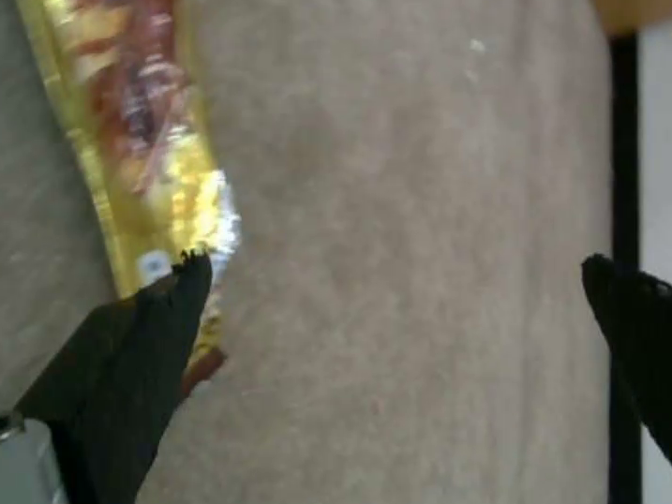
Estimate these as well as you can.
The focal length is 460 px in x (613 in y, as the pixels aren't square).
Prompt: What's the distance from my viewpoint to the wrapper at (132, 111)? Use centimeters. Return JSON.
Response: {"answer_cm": 18.4}

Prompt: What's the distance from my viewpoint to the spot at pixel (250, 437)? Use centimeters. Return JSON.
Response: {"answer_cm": 23.3}

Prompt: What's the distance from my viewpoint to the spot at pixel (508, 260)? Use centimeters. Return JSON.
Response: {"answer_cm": 45.6}

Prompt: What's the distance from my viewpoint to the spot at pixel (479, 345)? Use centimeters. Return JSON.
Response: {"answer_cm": 40.4}

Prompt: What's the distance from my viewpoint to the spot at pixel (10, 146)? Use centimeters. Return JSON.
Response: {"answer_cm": 17.0}

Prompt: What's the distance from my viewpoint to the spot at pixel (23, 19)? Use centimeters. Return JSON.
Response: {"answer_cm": 17.3}

